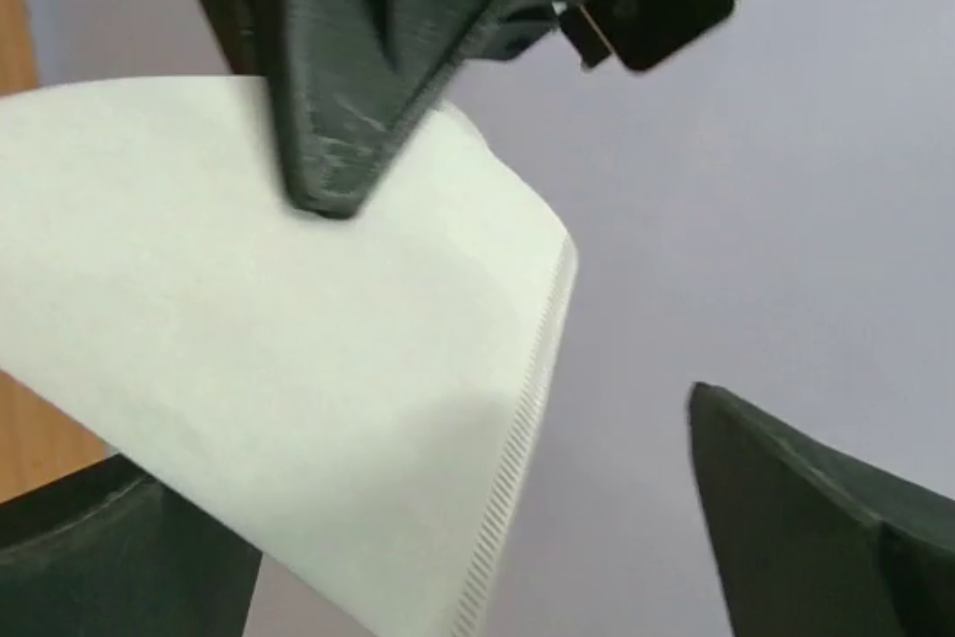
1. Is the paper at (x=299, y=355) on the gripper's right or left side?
Left.
